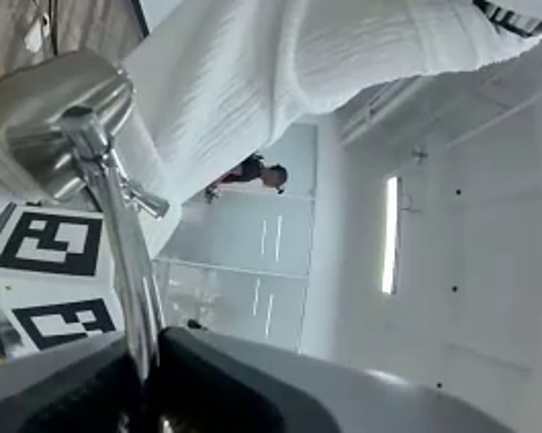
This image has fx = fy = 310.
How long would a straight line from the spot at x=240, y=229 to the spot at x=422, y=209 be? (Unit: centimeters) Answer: Looks like 245.5 centimeters.
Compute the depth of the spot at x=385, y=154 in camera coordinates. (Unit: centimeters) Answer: The spot at x=385, y=154 sits about 474.8 centimeters away.
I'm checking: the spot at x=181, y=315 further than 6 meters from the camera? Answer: no
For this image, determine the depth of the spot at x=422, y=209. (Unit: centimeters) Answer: Somewhere near 421.1 centimeters.
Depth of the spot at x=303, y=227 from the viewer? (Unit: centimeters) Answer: Looks like 468.8 centimeters.
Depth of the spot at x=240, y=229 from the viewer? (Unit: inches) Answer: Estimated at 177.5 inches.
